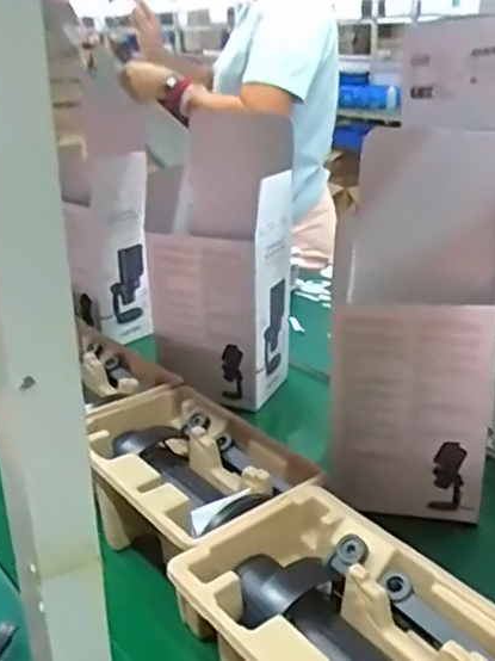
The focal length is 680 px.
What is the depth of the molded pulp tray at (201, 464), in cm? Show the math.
Edges: (106, 543), (284, 446)
True span ≈ 18.7 cm
Span in the image = √((284 - 106)² + (543 - 446)²) = 203 px
Depth = focal length × true span / span in the image = 680 × 18.7 / 203 = 62.6 cm
